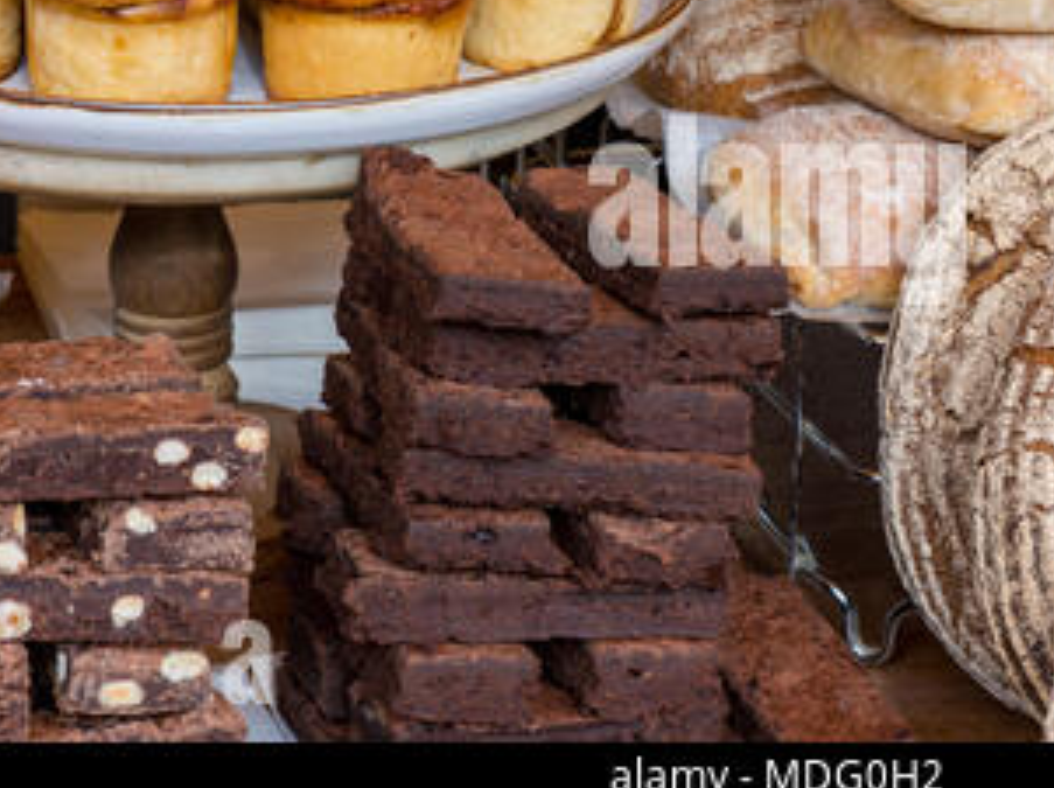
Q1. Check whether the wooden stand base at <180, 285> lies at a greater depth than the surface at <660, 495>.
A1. Yes

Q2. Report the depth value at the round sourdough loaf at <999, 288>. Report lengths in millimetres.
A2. About 1137 millimeters

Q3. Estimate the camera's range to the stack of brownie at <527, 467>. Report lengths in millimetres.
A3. About 1016 millimeters

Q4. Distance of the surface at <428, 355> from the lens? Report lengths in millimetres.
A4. About 1003 millimeters

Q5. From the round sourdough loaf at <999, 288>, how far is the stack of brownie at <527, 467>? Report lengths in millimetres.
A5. About 205 millimeters

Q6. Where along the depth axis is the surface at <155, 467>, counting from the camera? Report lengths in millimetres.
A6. About 986 millimeters

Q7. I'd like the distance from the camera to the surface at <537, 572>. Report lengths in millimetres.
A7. About 1023 millimeters

